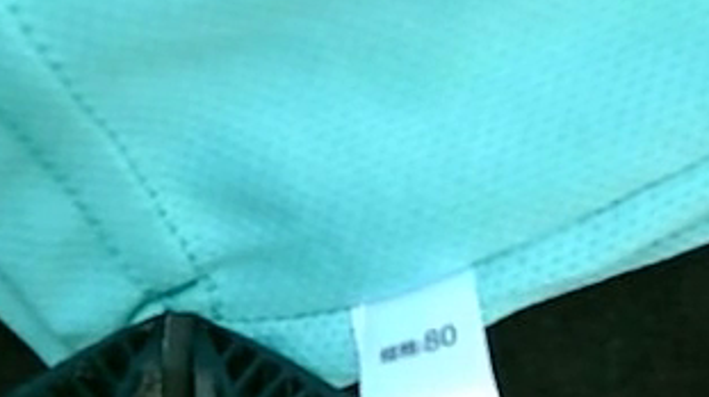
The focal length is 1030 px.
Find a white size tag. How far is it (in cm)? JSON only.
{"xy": [425, 352], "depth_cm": 13.3}
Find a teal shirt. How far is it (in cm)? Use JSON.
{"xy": [427, 5], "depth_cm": 12.6}
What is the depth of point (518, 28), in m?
0.13
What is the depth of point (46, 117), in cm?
12.3
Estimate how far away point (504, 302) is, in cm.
13.7
